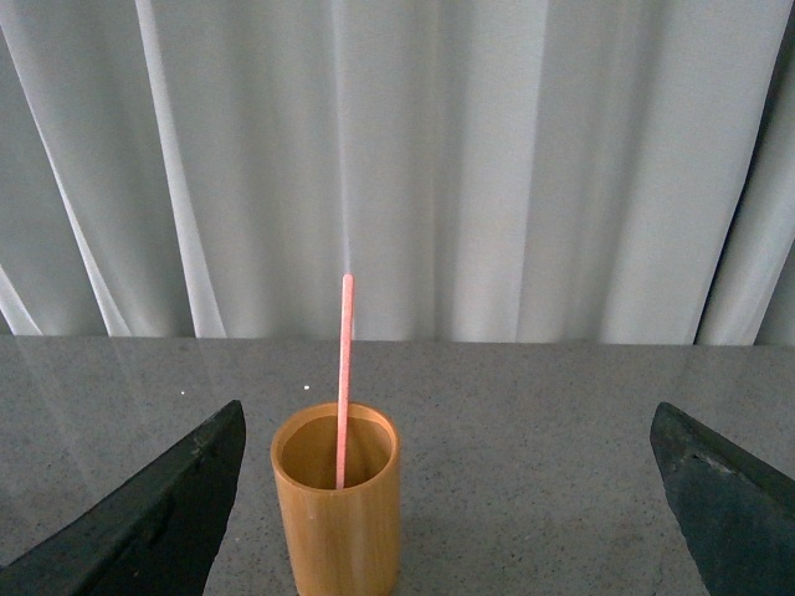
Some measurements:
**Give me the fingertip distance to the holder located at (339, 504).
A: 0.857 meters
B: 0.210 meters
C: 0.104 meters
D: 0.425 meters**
B

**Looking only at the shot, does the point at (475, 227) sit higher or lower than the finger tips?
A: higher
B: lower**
A

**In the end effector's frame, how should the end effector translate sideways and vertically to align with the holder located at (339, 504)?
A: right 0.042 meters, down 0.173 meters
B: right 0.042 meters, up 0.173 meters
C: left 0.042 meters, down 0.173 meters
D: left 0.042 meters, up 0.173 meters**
C

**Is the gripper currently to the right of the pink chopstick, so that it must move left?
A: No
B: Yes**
B

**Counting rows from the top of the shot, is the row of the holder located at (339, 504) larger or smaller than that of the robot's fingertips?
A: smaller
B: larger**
B

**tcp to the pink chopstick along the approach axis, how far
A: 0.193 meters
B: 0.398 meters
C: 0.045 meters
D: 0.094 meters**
A

